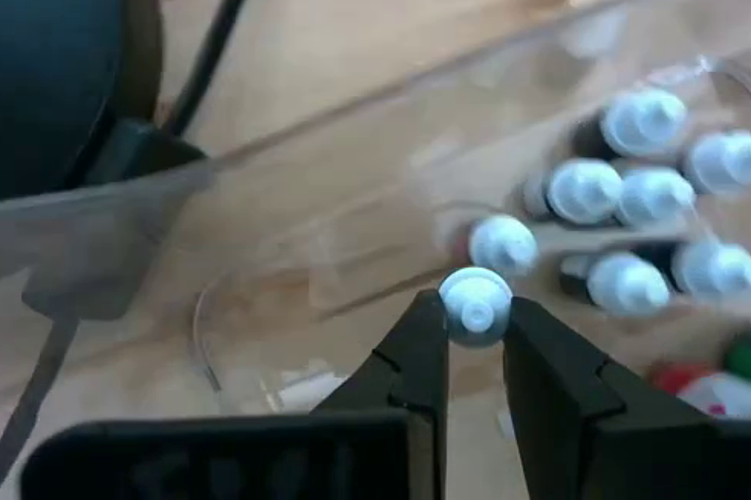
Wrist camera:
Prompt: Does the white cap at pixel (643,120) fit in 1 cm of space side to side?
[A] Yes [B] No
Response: [B] No

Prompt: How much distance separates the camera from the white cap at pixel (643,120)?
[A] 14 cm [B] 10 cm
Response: [A] 14 cm

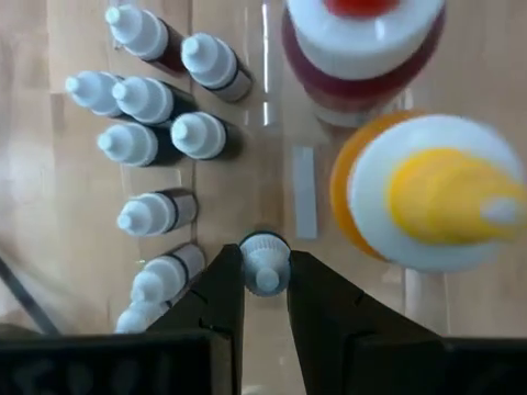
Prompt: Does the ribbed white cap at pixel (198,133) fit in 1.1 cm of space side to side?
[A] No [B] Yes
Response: [A] No

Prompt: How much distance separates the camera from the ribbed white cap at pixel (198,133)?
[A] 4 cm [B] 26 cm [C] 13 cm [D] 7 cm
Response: [C] 13 cm

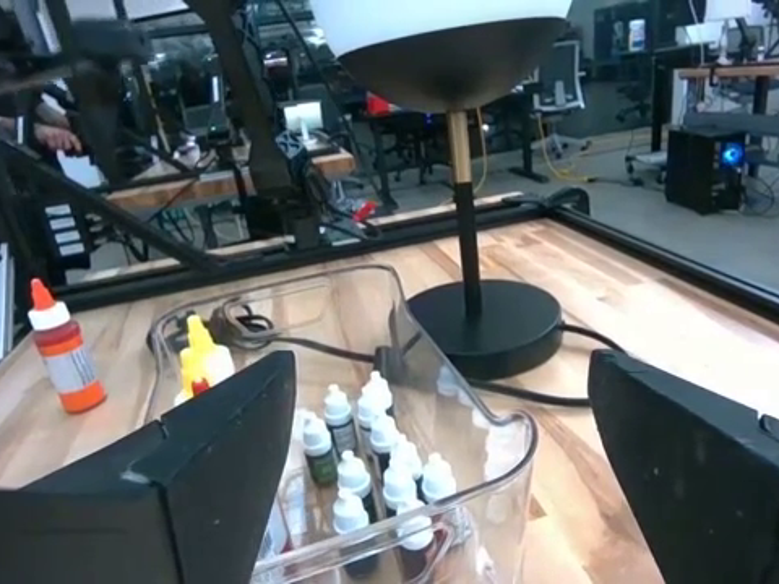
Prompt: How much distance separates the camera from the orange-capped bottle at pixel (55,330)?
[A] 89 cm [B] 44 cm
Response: [B] 44 cm

